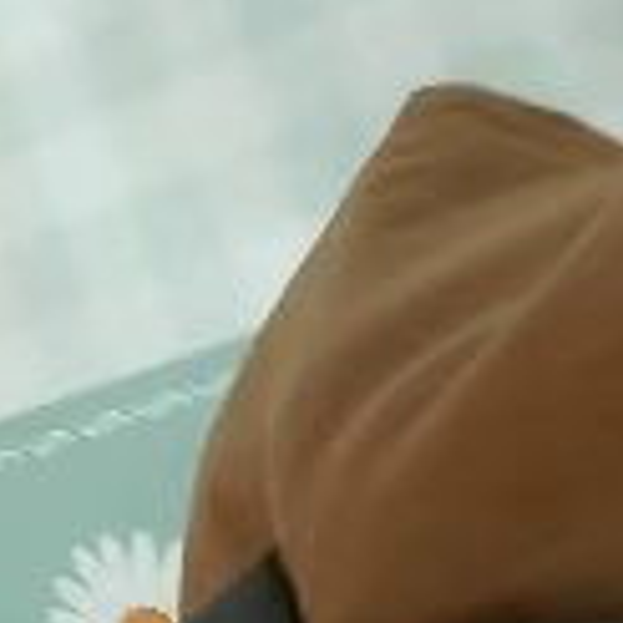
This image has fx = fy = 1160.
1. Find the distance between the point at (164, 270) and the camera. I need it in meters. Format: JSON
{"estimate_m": 0.566}
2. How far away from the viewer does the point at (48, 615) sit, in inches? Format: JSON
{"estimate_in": 24.7}
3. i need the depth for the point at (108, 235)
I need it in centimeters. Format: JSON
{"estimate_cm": 57.4}
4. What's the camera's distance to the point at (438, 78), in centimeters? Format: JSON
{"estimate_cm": 50.3}
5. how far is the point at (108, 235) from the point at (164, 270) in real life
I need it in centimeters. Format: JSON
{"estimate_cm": 3.5}
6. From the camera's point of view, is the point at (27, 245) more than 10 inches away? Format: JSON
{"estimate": true}
